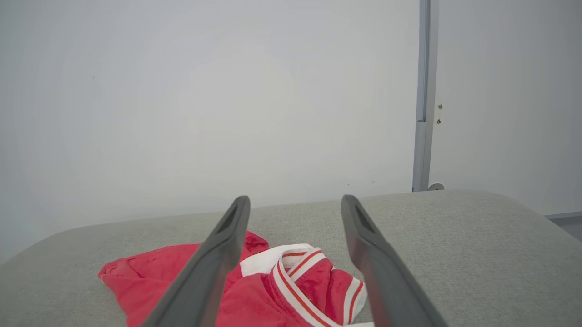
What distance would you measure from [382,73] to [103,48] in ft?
2.09

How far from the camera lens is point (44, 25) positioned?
0.48m

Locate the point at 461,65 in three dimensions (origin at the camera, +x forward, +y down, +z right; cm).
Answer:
(50.5, -22.6, 39.8)

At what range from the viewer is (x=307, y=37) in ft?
1.55

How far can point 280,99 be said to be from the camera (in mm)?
523

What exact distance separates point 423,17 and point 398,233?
46.2 cm

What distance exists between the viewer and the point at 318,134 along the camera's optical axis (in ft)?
1.80

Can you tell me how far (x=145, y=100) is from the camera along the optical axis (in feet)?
1.78

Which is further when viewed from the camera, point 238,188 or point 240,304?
point 238,188

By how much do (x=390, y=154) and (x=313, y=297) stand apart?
43.8 centimetres

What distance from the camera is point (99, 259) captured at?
39.7 centimetres

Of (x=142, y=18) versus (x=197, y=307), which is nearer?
(x=197, y=307)

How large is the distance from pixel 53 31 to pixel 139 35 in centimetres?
21.9

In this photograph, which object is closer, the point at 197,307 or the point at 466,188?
the point at 197,307

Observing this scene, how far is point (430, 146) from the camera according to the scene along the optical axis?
586mm

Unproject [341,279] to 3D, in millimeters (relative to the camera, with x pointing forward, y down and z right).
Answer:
(219, 114, 51)

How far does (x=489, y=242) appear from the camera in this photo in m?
0.28
